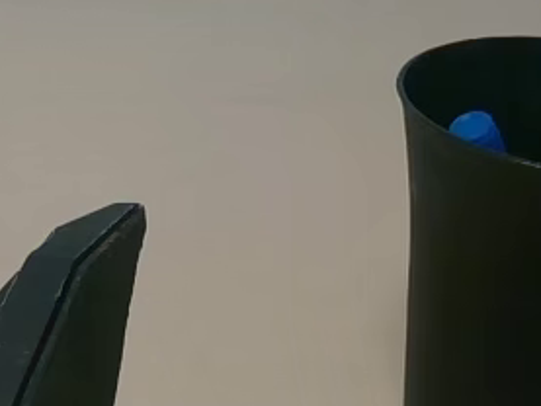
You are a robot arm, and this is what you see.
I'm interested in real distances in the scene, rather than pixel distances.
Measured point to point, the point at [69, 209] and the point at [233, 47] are 9 inches apart.
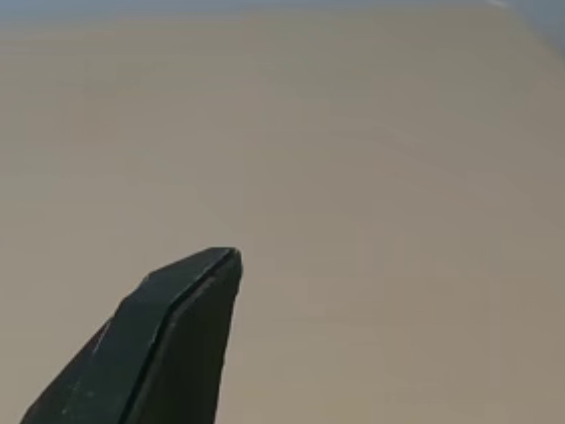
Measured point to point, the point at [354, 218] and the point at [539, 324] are 6 inches apart.
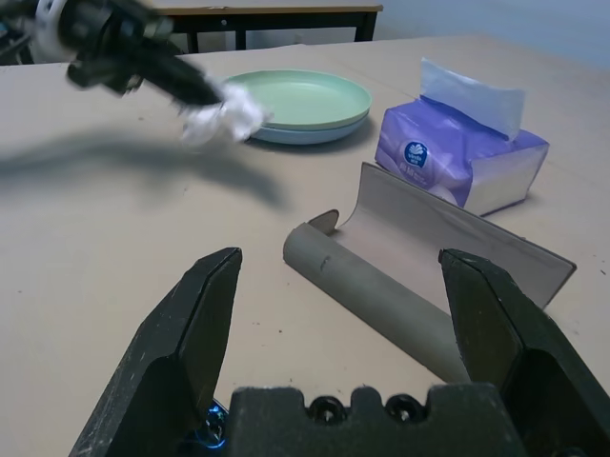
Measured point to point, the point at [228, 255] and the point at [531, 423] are 3 inches apart.
